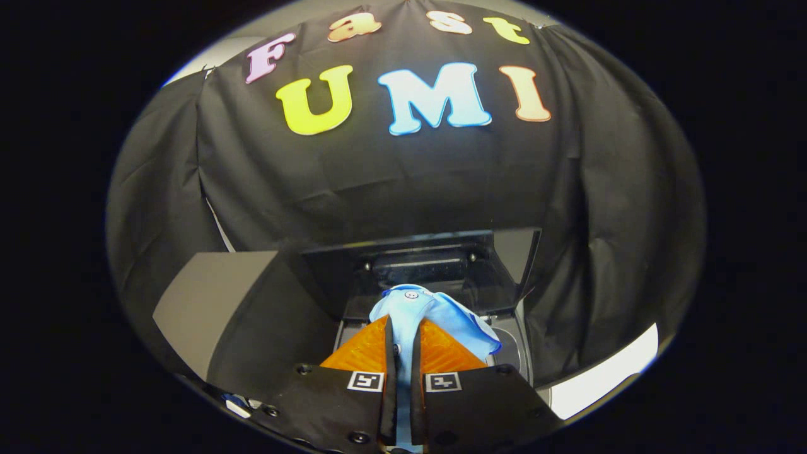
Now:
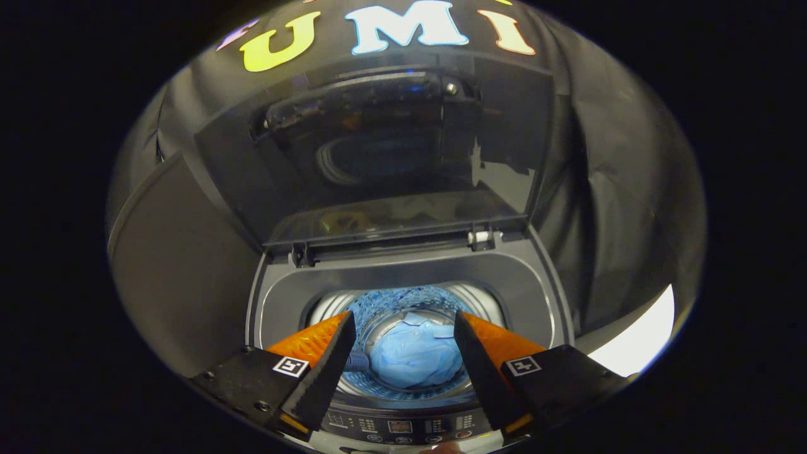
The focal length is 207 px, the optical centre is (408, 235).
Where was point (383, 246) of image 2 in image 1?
hidden
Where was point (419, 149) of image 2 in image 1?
[451, 281]
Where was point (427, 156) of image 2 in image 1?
[455, 284]
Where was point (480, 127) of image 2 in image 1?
[486, 269]
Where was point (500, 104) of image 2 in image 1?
[500, 256]
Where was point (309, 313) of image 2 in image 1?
hidden
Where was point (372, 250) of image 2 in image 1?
hidden
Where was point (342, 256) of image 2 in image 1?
hidden
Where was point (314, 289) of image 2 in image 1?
hidden
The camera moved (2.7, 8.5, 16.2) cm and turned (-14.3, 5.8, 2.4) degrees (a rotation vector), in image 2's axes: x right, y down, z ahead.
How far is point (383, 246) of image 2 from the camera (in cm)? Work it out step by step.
In image 1: hidden, so can't triangulate
Depth by eye ≈ 23.7 cm
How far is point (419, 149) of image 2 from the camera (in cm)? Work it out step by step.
In image 1: (451, 281)
Lens distortion: too large to triangulate
Depth by eye ≈ 16.3 cm
